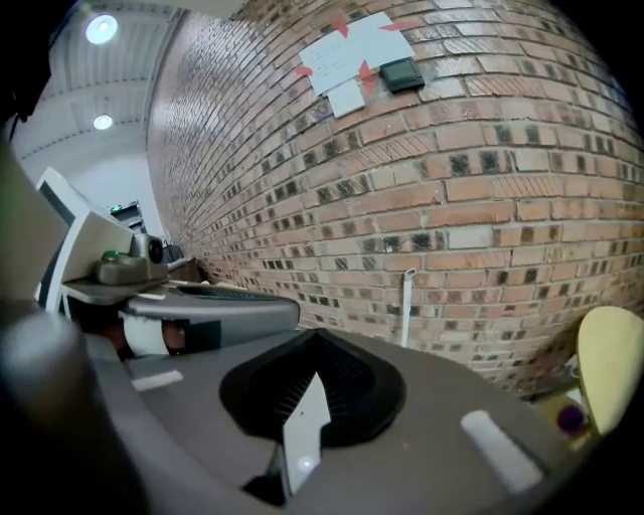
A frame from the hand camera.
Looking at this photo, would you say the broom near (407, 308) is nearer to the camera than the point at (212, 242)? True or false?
true

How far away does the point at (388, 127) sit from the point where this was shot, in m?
roughly 0.287 metres

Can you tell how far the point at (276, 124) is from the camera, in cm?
roughly 42.6 centimetres

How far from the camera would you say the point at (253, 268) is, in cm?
roughly 86.4 centimetres

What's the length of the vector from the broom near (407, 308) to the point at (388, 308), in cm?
roughly 8.3 centimetres

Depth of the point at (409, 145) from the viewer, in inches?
roughly 11.2 inches

